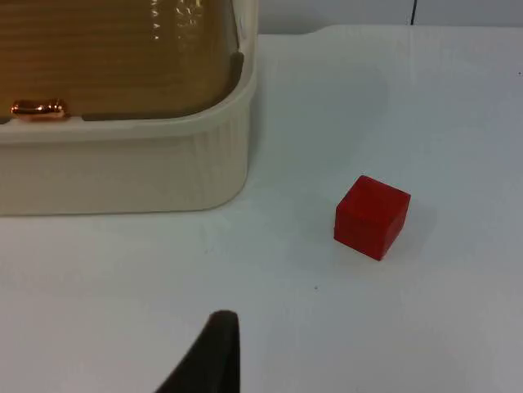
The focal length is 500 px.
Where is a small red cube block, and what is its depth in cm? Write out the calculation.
Location: (373, 218)
Opposite edges: (354, 249), (385, 183)
Size in pixels = √((385 - 354)² + (249 - 183)²) = 73 px
True size ≈ 6.7 cm
Distance from the camera = focal length · true size / size in pixels = 500 · 6.7 / 73 = 45.9 cm
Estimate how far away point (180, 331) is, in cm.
42.7
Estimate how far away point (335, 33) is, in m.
0.727
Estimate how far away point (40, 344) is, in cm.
42.7
